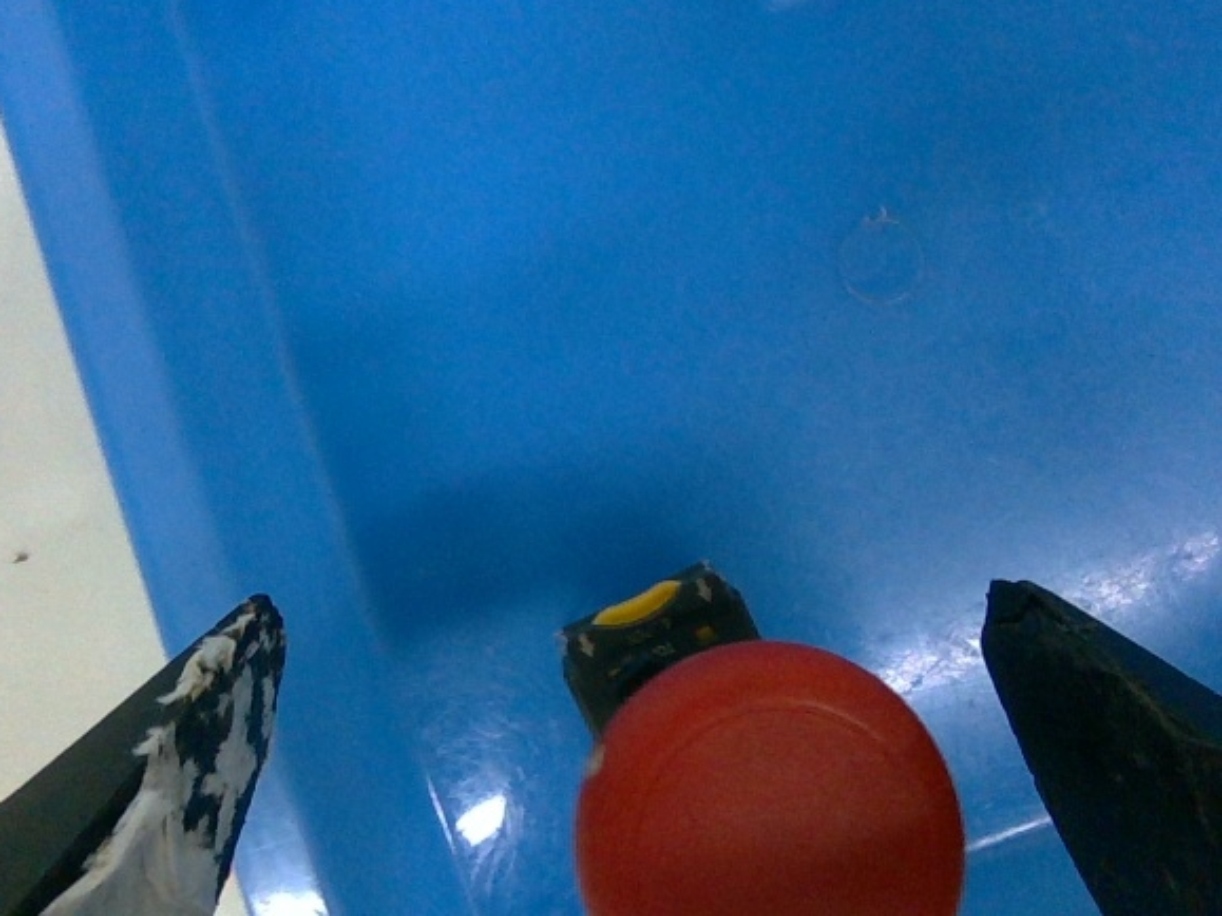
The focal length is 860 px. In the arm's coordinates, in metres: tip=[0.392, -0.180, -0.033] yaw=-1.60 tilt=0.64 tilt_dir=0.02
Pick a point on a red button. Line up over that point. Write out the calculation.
Red button: at (769, 777)
Going straight down, the gripper lands at: (641, 623)
Offset right in the picture ≈ 0.010 m
Offset up in the picture ≈ -0.012 m
Picture right, in the arm's axes = (cos(yaw), sin(yaw)) = (cos(-1.60), sin(-1.60)) = (-0.029, -1.000)
Picture up, in the arm's axes = (-sin(yaw), cos(yaw)) = (1.000, -0.029)
Move = offset right × picture right + offset up × picture up = 0.010 × (-0.029, -1.000) + (-0.012) × (1.000, -0.029) = (-0.012, -0.010) m
New position = tip + move = (0.392, -0.180) + (-0.012, -0.010) = (0.380, -0.190) m
Length of the move = √((-0.012)² + (-0.010)²) = 0.016 m
Already lined up (within 0.02 m)? 0.016 < 0.02, so yes
